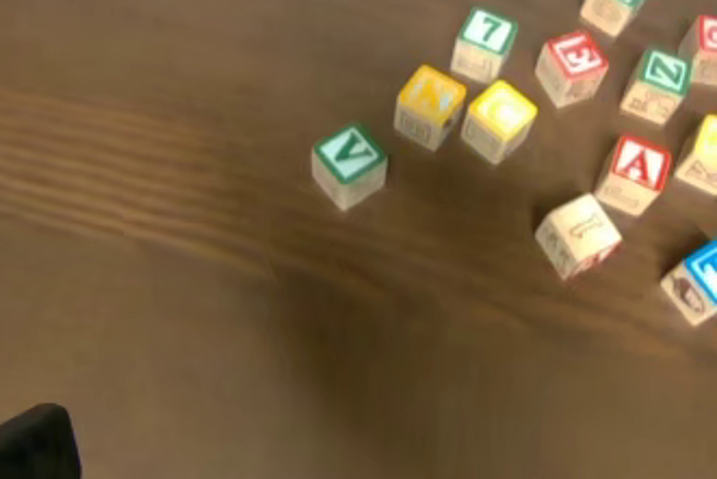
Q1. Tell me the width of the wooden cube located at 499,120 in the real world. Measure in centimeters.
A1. 3.6 centimeters

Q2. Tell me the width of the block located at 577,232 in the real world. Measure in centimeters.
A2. 3.7 centimeters

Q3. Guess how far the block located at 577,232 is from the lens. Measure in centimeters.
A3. 36.4 centimeters

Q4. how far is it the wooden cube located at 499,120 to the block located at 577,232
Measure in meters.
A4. 0.076 meters

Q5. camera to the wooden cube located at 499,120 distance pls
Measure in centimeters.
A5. 39.1 centimeters

